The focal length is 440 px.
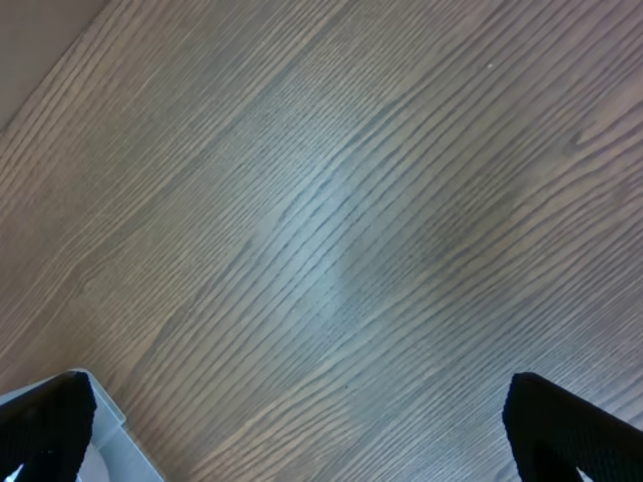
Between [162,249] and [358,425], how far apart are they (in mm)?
237

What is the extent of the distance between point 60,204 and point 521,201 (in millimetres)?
417

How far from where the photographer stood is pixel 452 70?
35.3 cm

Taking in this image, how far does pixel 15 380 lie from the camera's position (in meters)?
0.429

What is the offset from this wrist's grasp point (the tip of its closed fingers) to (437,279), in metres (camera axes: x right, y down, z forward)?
(0.102, -0.003, 0.271)

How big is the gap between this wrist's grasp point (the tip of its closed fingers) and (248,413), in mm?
332

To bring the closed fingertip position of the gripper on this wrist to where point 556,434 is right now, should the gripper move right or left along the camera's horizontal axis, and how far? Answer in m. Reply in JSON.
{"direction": "right", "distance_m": 0.048}

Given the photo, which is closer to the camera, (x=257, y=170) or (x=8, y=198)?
(x=257, y=170)

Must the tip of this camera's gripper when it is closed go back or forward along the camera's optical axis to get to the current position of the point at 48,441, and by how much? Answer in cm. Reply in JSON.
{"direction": "back", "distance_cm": 1.8}

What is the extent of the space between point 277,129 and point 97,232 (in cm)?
20.2

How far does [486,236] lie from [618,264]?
9.8 cm

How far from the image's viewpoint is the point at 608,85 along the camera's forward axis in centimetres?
34.0

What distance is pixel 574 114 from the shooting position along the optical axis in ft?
1.129

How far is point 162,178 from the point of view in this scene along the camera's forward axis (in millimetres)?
392

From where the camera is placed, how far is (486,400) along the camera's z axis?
36.7 cm

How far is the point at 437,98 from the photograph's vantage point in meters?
0.356

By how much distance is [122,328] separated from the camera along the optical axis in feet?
1.339

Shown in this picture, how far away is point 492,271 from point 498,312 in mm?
34

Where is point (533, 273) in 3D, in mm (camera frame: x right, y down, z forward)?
(168, 26, 356)

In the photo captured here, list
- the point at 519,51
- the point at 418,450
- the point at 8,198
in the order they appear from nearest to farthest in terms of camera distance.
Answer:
the point at 519,51 < the point at 418,450 < the point at 8,198

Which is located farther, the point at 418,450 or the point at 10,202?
the point at 10,202

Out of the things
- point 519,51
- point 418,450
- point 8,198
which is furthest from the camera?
point 8,198

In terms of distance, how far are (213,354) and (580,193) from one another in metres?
0.335

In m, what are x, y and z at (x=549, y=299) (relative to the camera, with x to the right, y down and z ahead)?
(0.180, 0.046, 0.355)

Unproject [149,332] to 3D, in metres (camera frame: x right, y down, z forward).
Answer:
(-0.165, 0.088, 0.405)

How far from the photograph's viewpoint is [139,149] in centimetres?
39.3
